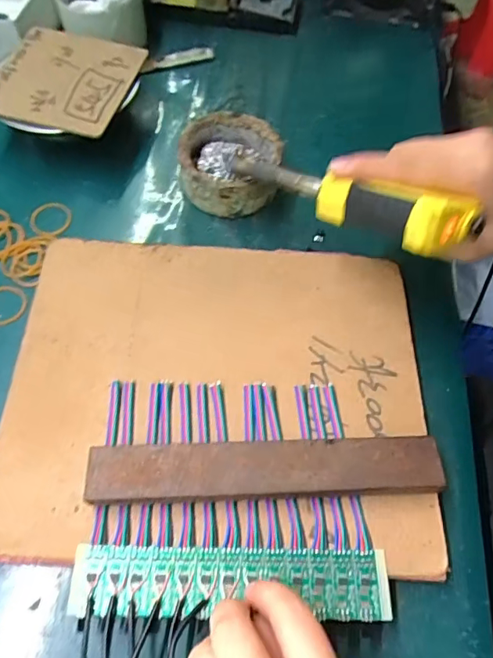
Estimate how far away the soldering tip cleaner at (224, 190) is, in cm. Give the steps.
Edge pixels: (228, 111), (228, 218)
Real size across the view ≈ 8.8 cm
Size in the image = 218 − 111 = 107 px
Focal length ≈ 490 px
Depth = focal length × real size / size in the image = 490 × 8.8 / 107 = 40.3 cm
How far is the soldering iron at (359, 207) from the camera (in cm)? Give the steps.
Edge pixels: (229, 169), (483, 218)
Real size across the view ≈ 17.1 cm
Size in the image = √((483 − 229)² + (218 − 169)²) = 259 px
Depth = focal length × real size / size in the image = 490 × 17.1 / 259 = 32.4 cm
